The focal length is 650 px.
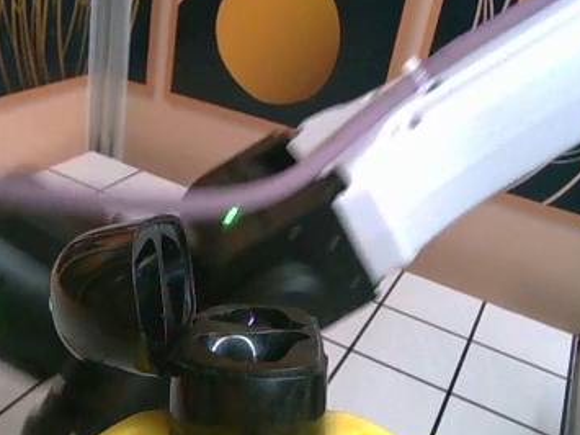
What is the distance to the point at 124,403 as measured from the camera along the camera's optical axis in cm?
25.7

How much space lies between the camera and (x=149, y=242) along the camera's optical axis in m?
0.085

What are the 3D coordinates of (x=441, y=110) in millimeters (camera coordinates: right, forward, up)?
(57, 252, 41)

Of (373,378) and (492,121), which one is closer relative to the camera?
(492,121)

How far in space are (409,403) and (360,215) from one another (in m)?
0.399

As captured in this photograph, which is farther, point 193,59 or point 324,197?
point 193,59

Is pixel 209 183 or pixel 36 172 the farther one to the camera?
pixel 36 172

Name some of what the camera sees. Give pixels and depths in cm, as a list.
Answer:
- lid (126, 290): 8.1 cm

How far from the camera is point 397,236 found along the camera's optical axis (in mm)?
255

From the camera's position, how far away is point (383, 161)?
24.6cm

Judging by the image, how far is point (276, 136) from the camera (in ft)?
0.949

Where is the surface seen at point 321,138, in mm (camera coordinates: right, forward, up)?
(12, 272, 33)

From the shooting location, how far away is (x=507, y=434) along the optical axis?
1.925 ft

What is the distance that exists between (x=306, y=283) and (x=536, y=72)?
11.8cm

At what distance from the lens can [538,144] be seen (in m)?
0.265

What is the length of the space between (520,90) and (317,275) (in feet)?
0.340

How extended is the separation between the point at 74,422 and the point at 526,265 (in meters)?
0.679

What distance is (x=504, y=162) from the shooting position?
0.864 ft
